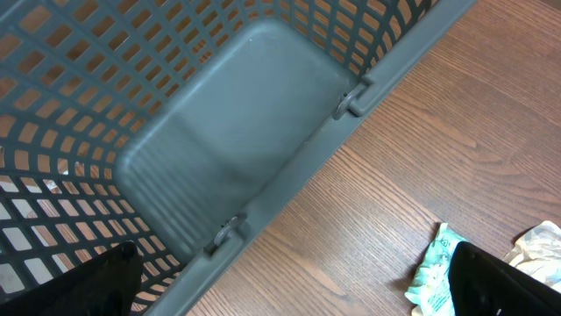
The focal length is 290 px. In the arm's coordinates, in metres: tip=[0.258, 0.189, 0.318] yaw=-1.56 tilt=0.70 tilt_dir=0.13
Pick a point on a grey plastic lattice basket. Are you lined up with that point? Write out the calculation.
Grey plastic lattice basket: pixel (232, 84)
Going straight down, the gripper lands at: (304, 236)
Gap right in the picture ≈ -0.110 m
Gap up in the picture ≈ 0.229 m
Picture right, in the arm's axes = (cos(yaw), sin(yaw)) = (cos(-1.56), sin(-1.56)) = (0.011, -1.000)
Picture up, in the arm's axes = (-sin(yaw), cos(yaw)) = (1.000, 0.011)
Move = gap right × picture right + gap up × picture up = -0.110 × (0.011, -1.000) + 0.229 × (1.000, 0.011) = (0.228, 0.113) m
Goal = tip + move = (0.258, 0.189) + (0.228, 0.113) = (0.486, 0.302) m
Length of the move = √(0.228² + 0.113²) = 0.254 m
Lined up (within 0.02 m)? 0.254 ≥ 0.02, so no
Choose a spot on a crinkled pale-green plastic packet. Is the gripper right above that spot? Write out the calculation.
Crinkled pale-green plastic packet: pixel (427, 293)
Going straight down, the gripper lands at: (304, 236)
Gap right in the picture ≈ 0.150 m
Gap up in the picture ≈ -0.066 m
Picture right, in the arm's axes = (cos(yaw), sin(yaw)) = (cos(-1.56), sin(-1.56)) = (0.011, -1.000)
Picture up, in the arm's axes = (-sin(yaw), cos(yaw)) = (1.000, 0.011)
Move = gap right × picture right + gap up × picture up = 0.150 × (0.011, -1.000) + (-0.066) × (1.000, 0.011) = (-0.064, -0.151) m
Goal = tip + move = (0.258, 0.189) + (-0.064, -0.151) = (0.194, 0.038) m
Length of the move = √((-0.064)² + (-0.151)²) = 0.164 m
Lined up (within 0.02 m)? 0.164 ≥ 0.02, so no
